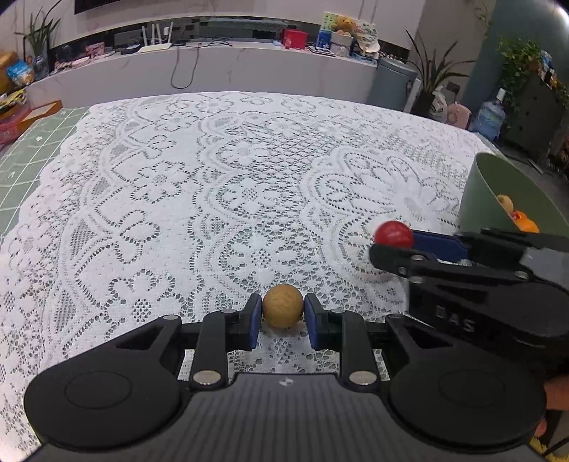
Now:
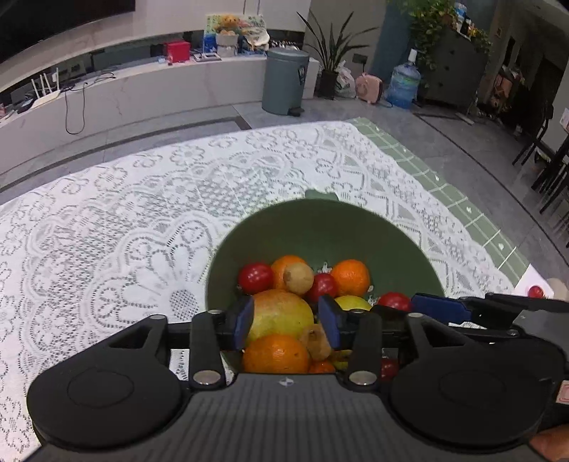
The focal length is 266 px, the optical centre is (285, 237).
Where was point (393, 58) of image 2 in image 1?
[482, 94]
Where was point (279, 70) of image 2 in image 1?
[389, 80]
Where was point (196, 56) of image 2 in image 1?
[311, 47]
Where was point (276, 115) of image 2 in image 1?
hidden
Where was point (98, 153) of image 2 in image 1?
hidden
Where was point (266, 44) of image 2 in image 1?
[376, 53]
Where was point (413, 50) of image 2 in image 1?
[501, 90]
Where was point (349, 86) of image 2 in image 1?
[442, 111]
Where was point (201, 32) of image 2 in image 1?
[318, 27]
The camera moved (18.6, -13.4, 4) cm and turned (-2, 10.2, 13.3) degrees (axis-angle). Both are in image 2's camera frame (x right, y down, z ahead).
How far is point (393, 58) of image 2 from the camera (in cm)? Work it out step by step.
In image 1: (482, 94)
Lens distortion: too large to triangulate
Depth by eye ≈ 199.5 cm
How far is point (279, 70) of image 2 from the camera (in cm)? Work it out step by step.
In image 1: (389, 80)
Lens distortion: too large to triangulate
Depth by eye ≈ 131.3 cm
